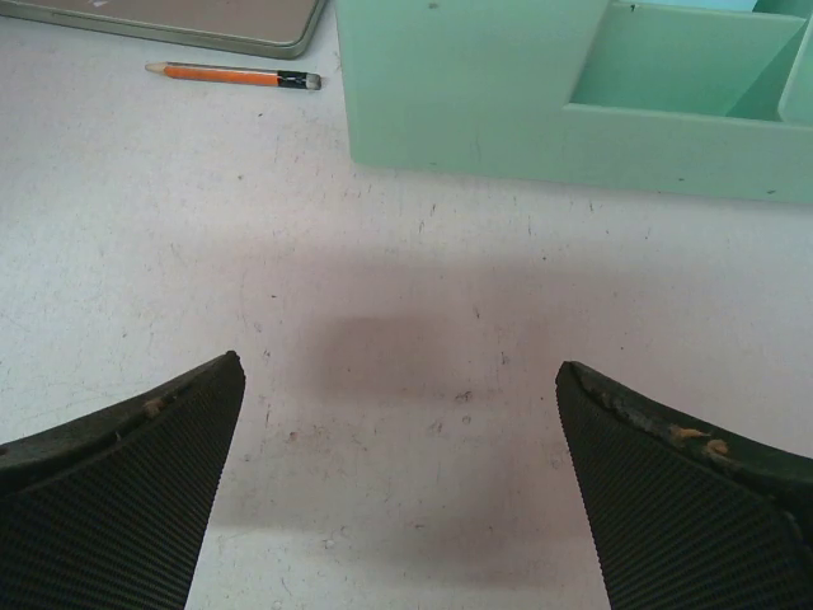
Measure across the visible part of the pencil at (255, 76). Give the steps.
True size: about 8.6 cm
Opposite edges: (146, 68), (321, 82)
Apparent size = sqrt((321 - 146)^2 + (82 - 68)^2) = 176 px
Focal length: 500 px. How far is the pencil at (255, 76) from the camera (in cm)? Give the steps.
Depth = focal length * true size / apparent size = 500 * 8.6 / 176 = 24.4 cm
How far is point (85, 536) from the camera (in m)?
0.08
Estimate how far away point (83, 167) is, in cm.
22.1
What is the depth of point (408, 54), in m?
0.17
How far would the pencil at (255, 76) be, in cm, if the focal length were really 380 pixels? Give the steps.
Depth = focal length * true size / apparent size = 380 * 8.6 / 176 = 18.6 cm
